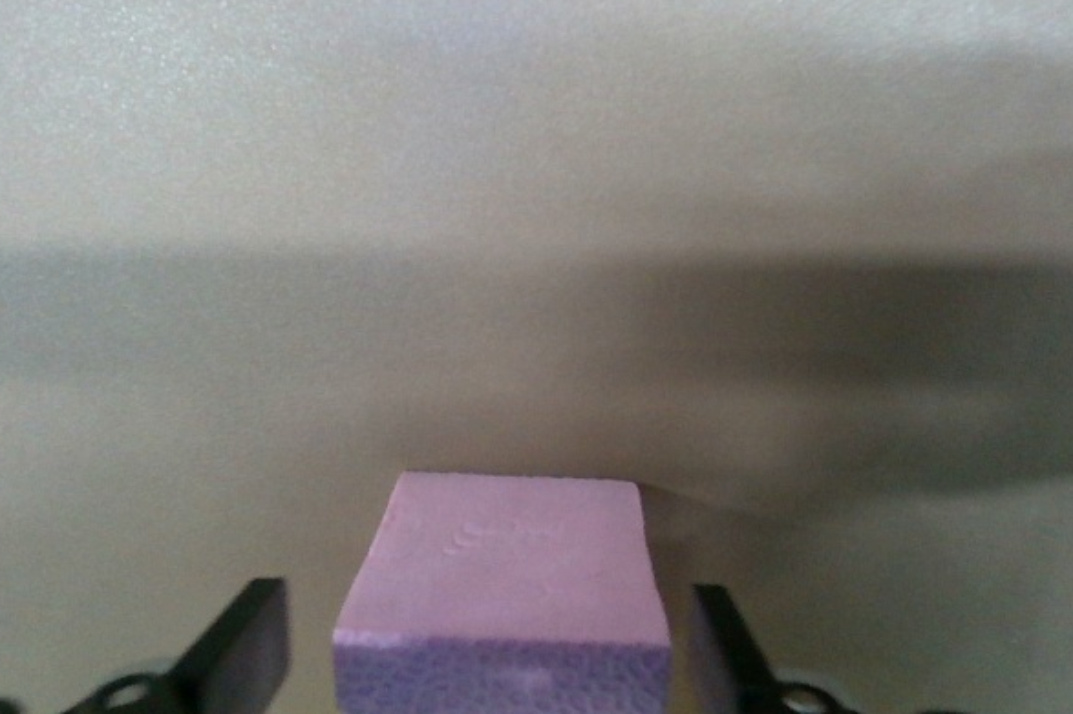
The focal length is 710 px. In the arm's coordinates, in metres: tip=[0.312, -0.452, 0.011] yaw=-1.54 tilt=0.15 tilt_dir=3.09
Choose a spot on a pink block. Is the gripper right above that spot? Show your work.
Pink block: pixel (498, 614)
Where the gripper would land: (489, 622)
Offset right in the picture ≈ 0.005 m
Offset up in the picture ≈ 0.025 m
Picture right, in the arm's axes = (cos(yaw), sin(yaw)) = (cos(-1.54), sin(-1.54)) = (0.031, -1.000)
Picture up, in the arm's axes = (-sin(yaw), cos(yaw)) = (1.000, 0.031)
Move = offset right × picture right + offset up × picture up = 0.005 × (0.031, -1.000) + 0.025 × (1.000, 0.031) = (0.025, -0.004) m
New position = tip + move = (0.312, -0.452) + (0.025, -0.004) = (0.337, -0.456) m
Distance to move = √(0.025² + (-0.004)²) = 0.025 m
Lined up (within 0.02 m)? 0.025 ≥ 0.02, so no
